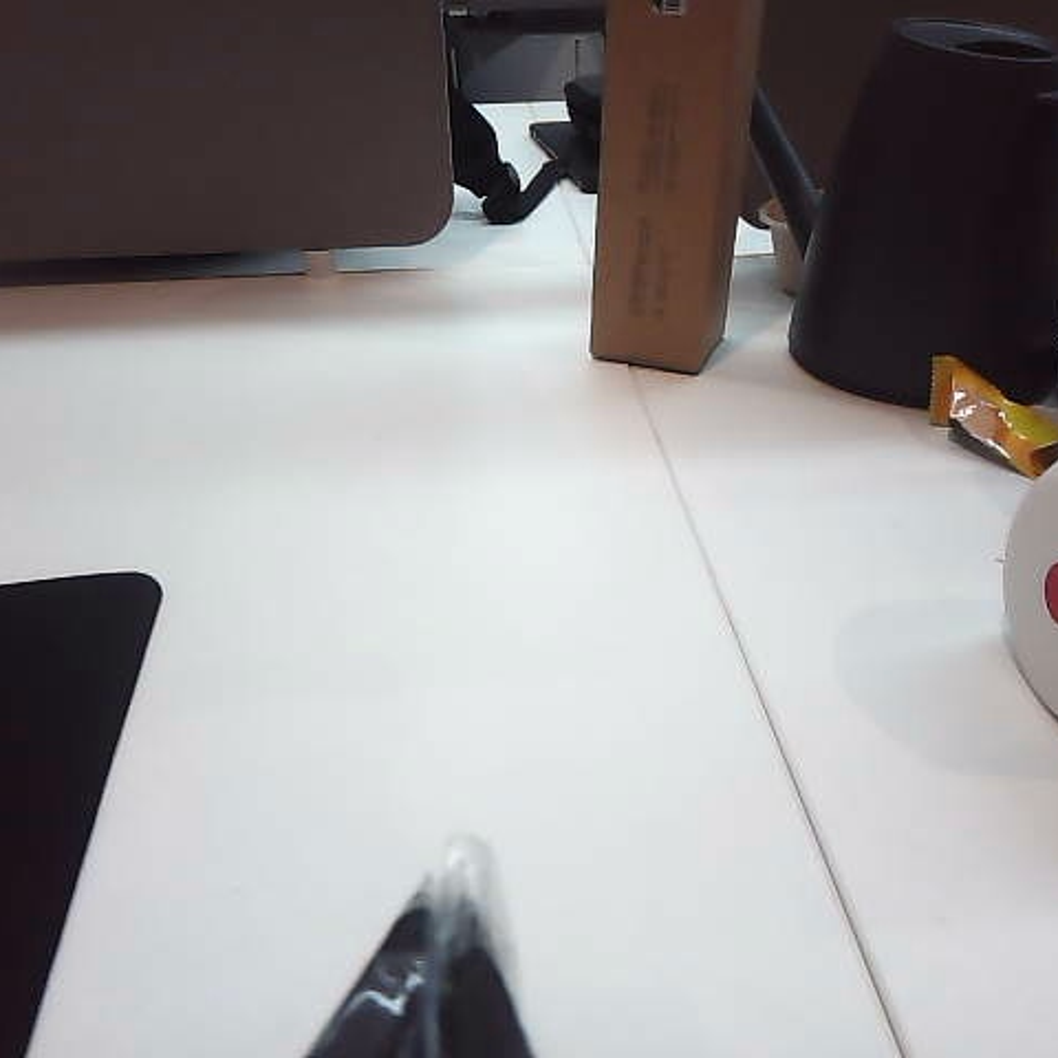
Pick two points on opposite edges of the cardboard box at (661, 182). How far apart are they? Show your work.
Real span ≈ 7.4 cm
Opposite edges: (603, 180), (741, 187)
Span in the image = √((741 − 603)² + (187 − 180)²) = 138 px
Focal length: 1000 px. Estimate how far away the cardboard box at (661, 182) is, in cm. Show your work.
Depth = focal length × real span / span in the image = 1000 × 7.4 / 138 = 53.6 cm
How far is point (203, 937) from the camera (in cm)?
26.0
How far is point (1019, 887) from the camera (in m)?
0.269
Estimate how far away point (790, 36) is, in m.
0.685
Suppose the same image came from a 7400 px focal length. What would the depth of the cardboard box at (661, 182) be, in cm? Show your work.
Depth = focal length × real span / span in the image = 7400 × 7.4 / 138 = 396.8 cm
